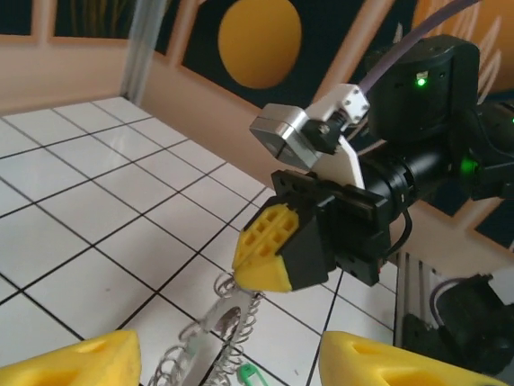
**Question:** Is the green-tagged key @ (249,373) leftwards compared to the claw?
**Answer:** No

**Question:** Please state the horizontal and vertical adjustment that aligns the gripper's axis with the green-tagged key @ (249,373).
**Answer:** Right by 0.9 in, down by 9.5 in

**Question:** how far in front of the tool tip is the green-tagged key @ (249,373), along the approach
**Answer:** 7.6 in

